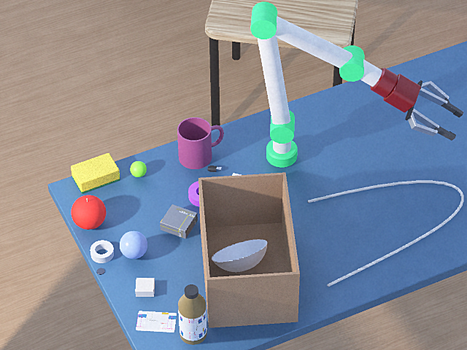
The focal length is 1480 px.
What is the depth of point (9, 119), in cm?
482.0
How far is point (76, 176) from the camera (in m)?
3.562
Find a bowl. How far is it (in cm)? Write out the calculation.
Location: (241, 255)
Endpoints: (216, 264), (266, 248)
Size in pixels = √((266 − 216)² + (264 − 248)²) = 52 px
Actual size ≈ 11.7 cm
Distance from the camera = focal length × actual size ÷ size in pixels = 1480 × 11.7 ÷ 52 = 333.0 cm
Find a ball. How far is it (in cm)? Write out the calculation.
Location: (133, 244)
Endpoints: (120, 245), (147, 245)
Size in pixels = 147 − 120 = 27 px
Actual size ≈ 6.2 cm
Distance from the camera = focal length × actual size ÷ size in pixels = 1480 × 6.2 ÷ 27 = 339.9 cm
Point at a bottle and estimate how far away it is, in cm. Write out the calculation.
Location: (192, 316)
Endpoints: (179, 315), (206, 313)
Size in pixels = √((206 − 179)² + (315 − 313)²) = 27 px
Actual size ≈ 5.8 cm
Distance from the camera = focal length × actual size ÷ size in pixels = 1480 × 5.8 ÷ 27 = 317.9 cm
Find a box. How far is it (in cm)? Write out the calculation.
Location: (179, 221)
Endpoints: (164, 216), (193, 226)
Size in pixels = √((193 − 164)² + (226 − 216)²) = 31 px
Actual size ≈ 7.2 cm
Distance from the camera = focal length × actual size ÷ size in pixels = 1480 × 7.2 ÷ 31 = 343.7 cm
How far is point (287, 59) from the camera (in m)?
5.005
